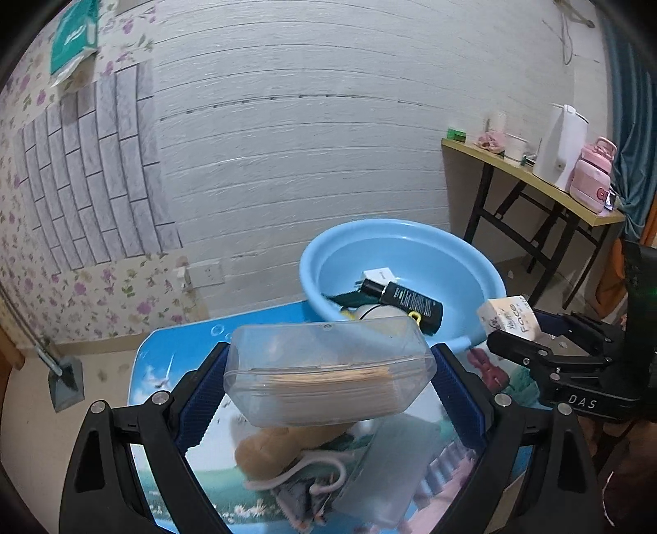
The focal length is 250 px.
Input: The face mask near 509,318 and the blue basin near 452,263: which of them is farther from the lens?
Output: blue basin
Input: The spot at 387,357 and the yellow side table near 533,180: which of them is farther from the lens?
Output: yellow side table near 533,180
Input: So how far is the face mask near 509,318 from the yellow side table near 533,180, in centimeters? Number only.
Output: 53.7
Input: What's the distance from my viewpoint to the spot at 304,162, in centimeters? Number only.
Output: 67.0
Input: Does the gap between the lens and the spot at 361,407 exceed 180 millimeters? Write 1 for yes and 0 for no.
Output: 0
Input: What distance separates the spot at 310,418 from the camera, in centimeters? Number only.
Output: 11.0
